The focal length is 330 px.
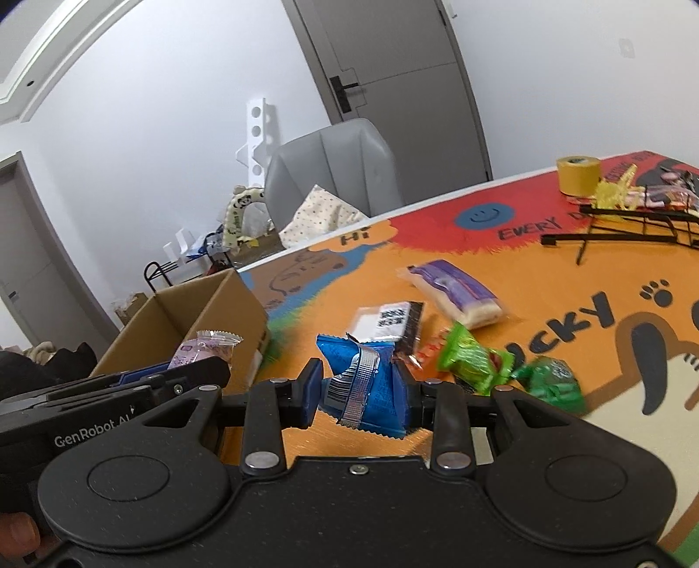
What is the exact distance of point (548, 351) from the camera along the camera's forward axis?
9.47 inches

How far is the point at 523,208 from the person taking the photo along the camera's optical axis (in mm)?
450

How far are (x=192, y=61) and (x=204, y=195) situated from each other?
91.8cm

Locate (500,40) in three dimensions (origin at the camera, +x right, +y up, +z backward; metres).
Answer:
(0.626, 1.099, -1.032)

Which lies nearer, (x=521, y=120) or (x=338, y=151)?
(x=338, y=151)

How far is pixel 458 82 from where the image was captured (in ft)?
5.353

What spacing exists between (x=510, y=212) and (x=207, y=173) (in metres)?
1.964

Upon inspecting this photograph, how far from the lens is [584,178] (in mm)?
398

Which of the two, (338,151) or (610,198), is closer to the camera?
(610,198)

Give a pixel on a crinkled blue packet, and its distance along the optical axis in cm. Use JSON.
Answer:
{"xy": [365, 385], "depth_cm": 13.4}

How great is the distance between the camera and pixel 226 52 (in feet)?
4.796

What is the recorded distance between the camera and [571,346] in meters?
0.233

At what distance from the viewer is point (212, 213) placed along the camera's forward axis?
2.012m

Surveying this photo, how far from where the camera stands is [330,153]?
1075 millimetres

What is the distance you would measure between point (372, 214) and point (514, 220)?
71.1 cm

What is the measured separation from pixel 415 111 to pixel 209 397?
6.634 ft

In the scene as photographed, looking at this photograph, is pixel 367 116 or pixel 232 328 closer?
pixel 232 328

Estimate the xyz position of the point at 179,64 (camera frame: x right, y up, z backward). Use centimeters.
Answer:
(-111.5, 140.4, -145.1)
